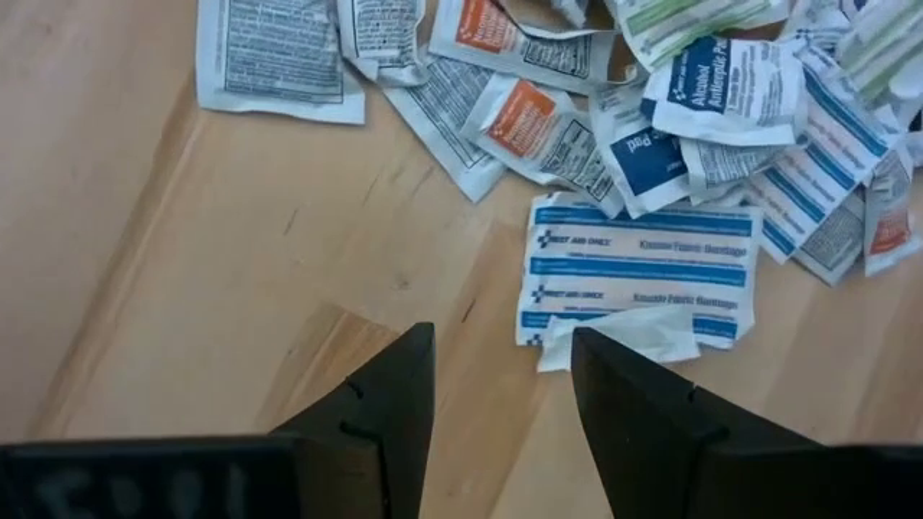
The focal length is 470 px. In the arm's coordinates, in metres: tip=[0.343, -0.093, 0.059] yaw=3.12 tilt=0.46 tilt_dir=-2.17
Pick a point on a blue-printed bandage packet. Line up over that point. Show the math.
Blue-printed bandage packet: pixel (643, 274)
Where the gripper would land: (458, 326)
Gap right in the picture ≈ 0.064 m
Gap up in the picture ≈ 0.017 m
Picture right, in the arm's axes = (cos(yaw), sin(yaw)) = (cos(3.12), sin(3.12)) = (-1.000, 0.022)
Picture up, in the arm's axes = (-sin(yaw), cos(yaw)) = (-0.022, -1.000)
Move = gap right × picture right + gap up × picture up = 0.064 × (-1.000, 0.022) + 0.017 × (-0.022, -1.000) = (-0.064, -0.016) m
Target = tip + move = (0.343, -0.093) + (-0.064, -0.016) = (0.279, -0.109) m
Length of the move = √((-0.064)² + (-0.016)²) = 0.066 m
Lined up already (within 0.02 m)? 0.066 ≥ 0.02, so no
